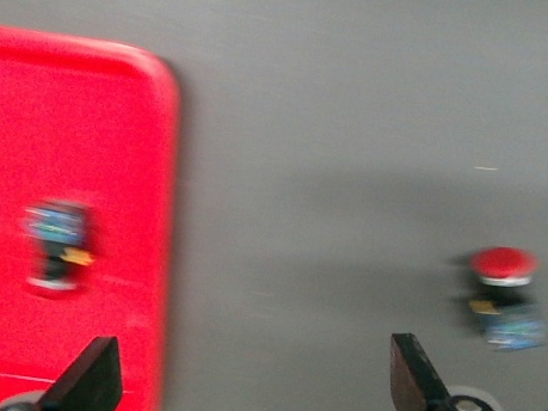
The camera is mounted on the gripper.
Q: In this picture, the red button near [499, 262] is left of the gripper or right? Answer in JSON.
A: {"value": "right"}
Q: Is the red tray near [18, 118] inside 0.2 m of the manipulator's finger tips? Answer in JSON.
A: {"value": false}
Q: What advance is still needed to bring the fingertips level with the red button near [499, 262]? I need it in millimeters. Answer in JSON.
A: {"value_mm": 199}
